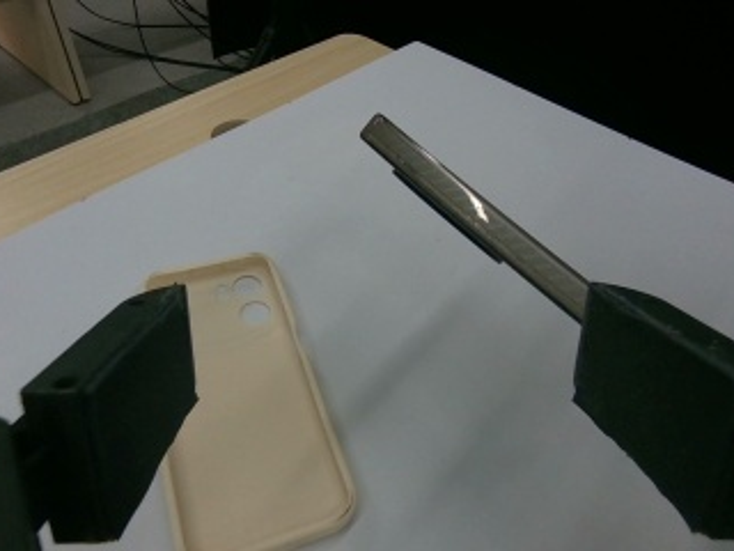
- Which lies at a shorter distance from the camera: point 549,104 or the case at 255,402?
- I'd say the case at 255,402.
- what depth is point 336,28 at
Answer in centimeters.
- Point 336,28 sits about 133.3 cm away.
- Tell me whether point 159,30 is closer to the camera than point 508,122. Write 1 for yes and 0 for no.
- 0
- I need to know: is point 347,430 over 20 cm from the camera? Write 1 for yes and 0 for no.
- 1
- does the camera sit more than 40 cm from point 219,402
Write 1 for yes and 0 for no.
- 0
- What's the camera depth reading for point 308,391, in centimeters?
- Approximately 26.7 cm.
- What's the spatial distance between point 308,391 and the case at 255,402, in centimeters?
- Straight line: 2.8 cm.
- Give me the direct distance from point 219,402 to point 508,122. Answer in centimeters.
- 35.9 cm or so.
